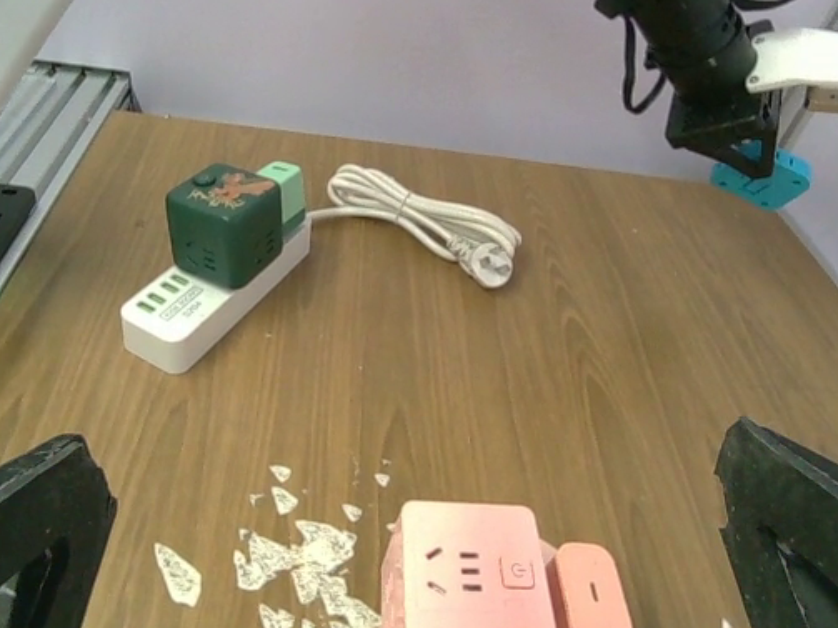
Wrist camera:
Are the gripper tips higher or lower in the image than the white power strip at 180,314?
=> The gripper tips are lower in the image.
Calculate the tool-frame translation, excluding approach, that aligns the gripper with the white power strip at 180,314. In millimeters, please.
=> The gripper should go 145 millimeters to the left and 147 millimeters down.
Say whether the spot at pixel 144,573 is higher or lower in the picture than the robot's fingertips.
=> The spot at pixel 144,573 is lower in the picture.
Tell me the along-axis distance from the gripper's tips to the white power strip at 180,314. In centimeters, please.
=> About 27.6 centimeters.
